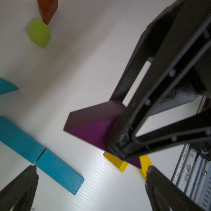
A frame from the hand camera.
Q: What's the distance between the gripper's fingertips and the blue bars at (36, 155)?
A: 14.7 cm
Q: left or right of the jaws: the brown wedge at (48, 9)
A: left
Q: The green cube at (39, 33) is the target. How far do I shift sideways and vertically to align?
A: 9.6 cm left, 10.1 cm up
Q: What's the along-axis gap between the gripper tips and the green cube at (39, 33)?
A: 18.7 cm
